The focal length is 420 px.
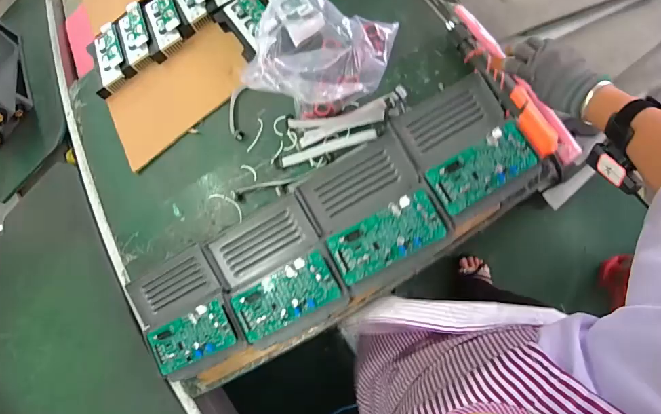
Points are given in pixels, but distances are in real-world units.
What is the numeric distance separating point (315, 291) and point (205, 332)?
0.168 metres

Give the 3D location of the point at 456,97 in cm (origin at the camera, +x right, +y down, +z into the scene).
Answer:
(17.7, -15.2, 55.3)

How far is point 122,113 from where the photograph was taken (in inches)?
26.21

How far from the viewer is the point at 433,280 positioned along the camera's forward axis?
4.072 feet

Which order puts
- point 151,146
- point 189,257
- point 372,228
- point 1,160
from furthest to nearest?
point 1,160
point 151,146
point 189,257
point 372,228

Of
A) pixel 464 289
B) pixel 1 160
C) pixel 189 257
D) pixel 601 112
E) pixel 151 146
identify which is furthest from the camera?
pixel 464 289

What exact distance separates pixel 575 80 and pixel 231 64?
516mm

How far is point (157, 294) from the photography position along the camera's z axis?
1.899 feet

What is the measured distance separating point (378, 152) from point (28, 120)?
74.1 centimetres

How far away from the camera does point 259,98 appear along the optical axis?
63.3 centimetres

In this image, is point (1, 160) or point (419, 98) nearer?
point (419, 98)

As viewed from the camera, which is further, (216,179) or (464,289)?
(464,289)

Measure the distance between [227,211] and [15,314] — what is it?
20.21 inches

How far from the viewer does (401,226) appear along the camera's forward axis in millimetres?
513

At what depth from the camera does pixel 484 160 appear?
1.665 feet

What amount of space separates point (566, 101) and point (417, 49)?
0.264 meters

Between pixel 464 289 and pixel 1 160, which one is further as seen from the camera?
pixel 464 289

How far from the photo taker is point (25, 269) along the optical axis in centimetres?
65.1

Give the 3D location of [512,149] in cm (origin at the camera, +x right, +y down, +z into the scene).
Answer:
(23.5, -7.2, 50.1)

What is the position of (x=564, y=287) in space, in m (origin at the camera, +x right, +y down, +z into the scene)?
(0.772, 0.281, 1.210)

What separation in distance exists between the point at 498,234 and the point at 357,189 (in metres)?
0.823

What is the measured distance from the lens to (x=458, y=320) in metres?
0.493

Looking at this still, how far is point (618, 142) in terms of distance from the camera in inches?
13.42
